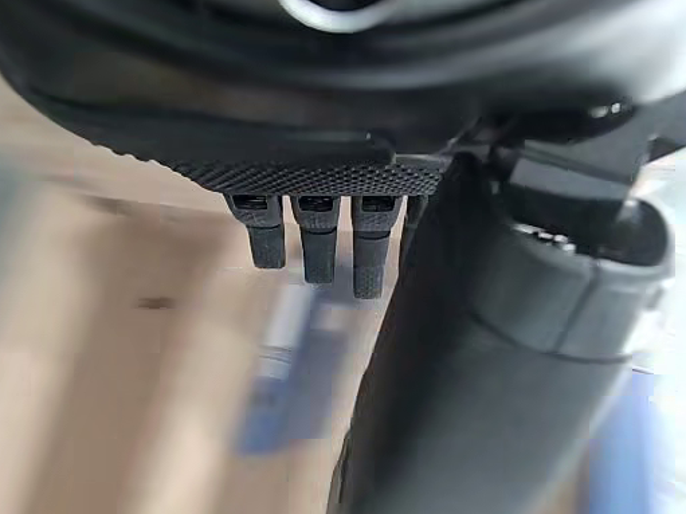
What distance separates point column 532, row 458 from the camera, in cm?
Its depth is about 5.7 centimetres.
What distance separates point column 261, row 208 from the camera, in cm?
Its depth is about 14.0 centimetres.
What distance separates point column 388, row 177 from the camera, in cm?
Its depth is about 8.1 centimetres.
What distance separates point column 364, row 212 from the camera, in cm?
Its depth is about 13.0 centimetres.
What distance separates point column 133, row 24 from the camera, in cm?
Its depth is about 4.7 centimetres.
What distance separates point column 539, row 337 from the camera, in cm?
Its depth is about 4.9 centimetres.
